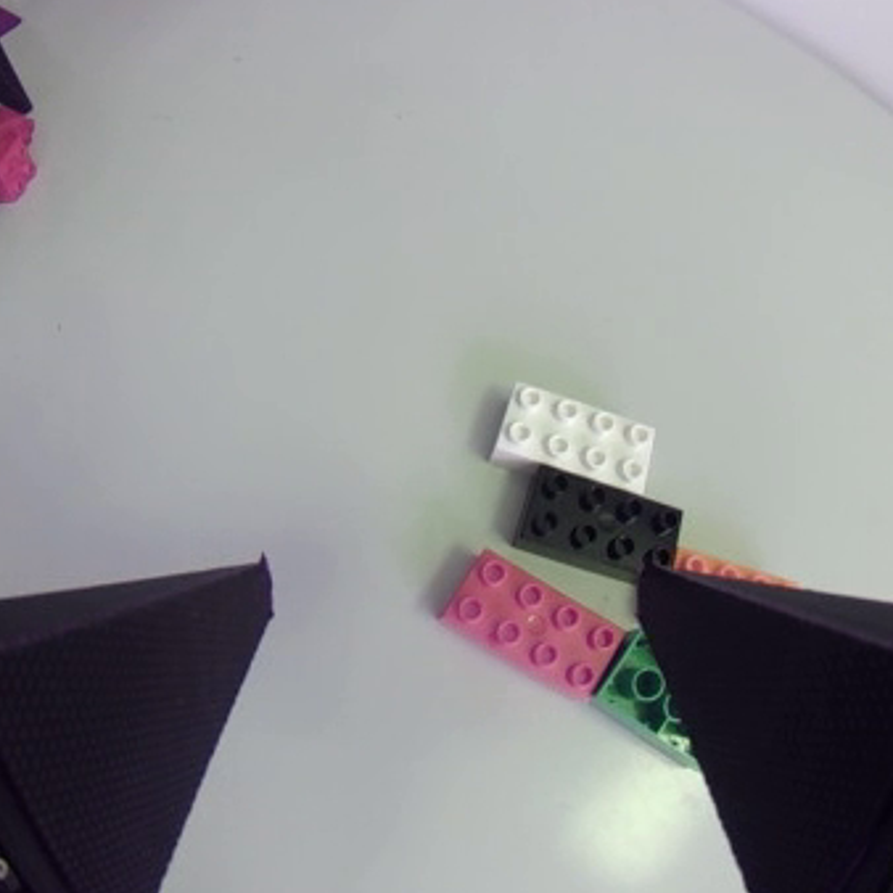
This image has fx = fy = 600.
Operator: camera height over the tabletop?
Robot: The camera is at 23.7 cm.
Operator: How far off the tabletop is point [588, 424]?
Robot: It's 1.6 cm up.
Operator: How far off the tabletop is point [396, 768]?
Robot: It's 0.0 cm up.
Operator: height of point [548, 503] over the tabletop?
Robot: It's 1.8 cm up.
